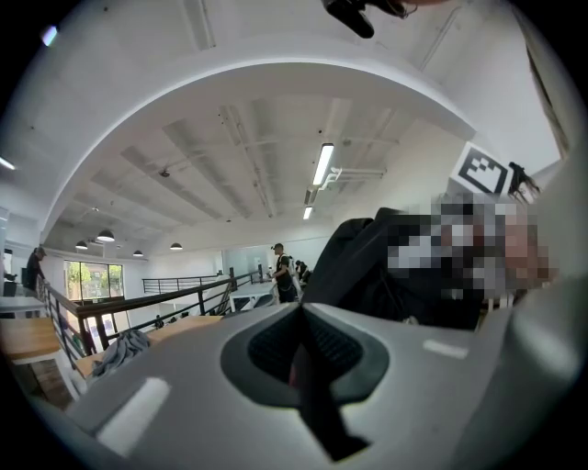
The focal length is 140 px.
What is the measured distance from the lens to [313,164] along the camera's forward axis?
328.1 cm

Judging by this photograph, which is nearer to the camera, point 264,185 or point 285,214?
point 264,185

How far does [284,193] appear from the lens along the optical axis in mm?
4681

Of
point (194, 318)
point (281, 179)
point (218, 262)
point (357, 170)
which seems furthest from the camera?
point (218, 262)

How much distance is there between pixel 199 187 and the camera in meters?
3.755

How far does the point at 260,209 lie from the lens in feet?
19.905

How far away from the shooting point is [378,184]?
122.30 inches

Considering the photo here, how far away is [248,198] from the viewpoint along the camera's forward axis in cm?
489.8

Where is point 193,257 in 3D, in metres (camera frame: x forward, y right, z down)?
(5.747, -5.051, 1.090)

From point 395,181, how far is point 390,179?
0.154 m

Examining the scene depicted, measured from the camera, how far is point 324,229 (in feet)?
20.749

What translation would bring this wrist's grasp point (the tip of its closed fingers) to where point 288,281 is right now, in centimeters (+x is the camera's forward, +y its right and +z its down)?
(297.5, -24.0, 101.2)

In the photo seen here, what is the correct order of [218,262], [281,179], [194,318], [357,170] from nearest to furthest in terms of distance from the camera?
[194,318] < [357,170] < [281,179] < [218,262]

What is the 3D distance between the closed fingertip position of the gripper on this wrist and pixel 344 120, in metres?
2.728

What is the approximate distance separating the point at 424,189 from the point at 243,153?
3.496m

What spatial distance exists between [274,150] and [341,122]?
58.42 inches

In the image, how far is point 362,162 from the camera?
2.999 meters

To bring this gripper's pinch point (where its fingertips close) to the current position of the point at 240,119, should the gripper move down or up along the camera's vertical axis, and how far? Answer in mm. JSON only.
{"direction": "up", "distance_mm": 1937}

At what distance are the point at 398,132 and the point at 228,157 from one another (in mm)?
3608

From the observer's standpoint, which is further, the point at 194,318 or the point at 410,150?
the point at 410,150

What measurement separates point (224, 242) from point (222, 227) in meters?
0.765

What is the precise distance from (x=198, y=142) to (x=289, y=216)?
4679mm

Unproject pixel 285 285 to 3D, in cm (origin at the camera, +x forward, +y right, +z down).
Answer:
(308.6, -29.7, 115.6)

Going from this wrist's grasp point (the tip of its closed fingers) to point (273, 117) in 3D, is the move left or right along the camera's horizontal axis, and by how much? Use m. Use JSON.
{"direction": "left", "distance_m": 0.435}

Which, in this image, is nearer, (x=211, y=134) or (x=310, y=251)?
(x=211, y=134)

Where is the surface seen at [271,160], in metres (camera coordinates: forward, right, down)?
(3.027, -0.631, -1.773)

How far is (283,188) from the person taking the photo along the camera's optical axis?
14.302 ft
